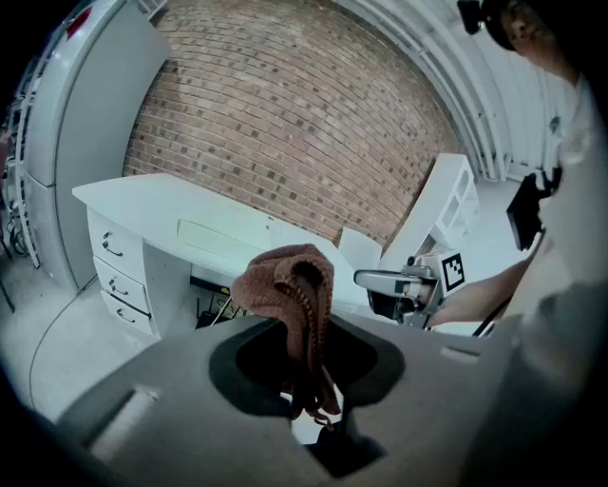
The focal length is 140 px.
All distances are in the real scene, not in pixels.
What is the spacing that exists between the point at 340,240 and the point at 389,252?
1.685 ft

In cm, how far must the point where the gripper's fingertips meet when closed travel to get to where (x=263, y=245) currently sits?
44.4

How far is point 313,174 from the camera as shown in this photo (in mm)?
855

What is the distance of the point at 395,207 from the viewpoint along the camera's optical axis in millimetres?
1106

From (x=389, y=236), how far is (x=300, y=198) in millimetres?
917

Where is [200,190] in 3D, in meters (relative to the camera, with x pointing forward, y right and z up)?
(0.682, -0.588, 0.285)

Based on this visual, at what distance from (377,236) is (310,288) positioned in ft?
4.17

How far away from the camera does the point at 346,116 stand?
725mm

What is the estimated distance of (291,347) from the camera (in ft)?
0.28

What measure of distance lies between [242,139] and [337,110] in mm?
608

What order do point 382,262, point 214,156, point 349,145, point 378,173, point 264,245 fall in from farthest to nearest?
point 382,262
point 378,173
point 349,145
point 214,156
point 264,245

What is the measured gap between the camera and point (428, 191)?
0.95m

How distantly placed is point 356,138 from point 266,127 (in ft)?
1.90

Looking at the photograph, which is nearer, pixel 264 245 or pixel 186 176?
pixel 264 245

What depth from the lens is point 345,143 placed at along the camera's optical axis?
80.4 centimetres

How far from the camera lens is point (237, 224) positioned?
1.844ft

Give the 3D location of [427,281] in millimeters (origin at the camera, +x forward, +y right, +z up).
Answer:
(186, 198, -65)

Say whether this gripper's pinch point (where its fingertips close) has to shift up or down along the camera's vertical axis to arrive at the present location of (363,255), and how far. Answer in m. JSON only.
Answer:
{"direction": "down", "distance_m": 0.061}

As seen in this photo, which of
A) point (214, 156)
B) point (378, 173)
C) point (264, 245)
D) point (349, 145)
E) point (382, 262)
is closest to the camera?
point (264, 245)

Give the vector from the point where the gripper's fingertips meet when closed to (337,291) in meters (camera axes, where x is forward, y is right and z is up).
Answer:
(0.363, 0.106, -0.122)

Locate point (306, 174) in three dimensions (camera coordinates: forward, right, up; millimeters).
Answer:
(846, 10, 416)

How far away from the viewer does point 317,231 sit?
103.7cm

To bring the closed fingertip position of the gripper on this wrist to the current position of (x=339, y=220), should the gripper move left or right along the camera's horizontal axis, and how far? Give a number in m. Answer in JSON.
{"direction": "right", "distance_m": 0.250}

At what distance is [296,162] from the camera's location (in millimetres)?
801

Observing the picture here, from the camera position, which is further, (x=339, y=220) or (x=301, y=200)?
(x=339, y=220)

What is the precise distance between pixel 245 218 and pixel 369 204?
34.87 inches

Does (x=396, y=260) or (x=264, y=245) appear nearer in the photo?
(x=264, y=245)
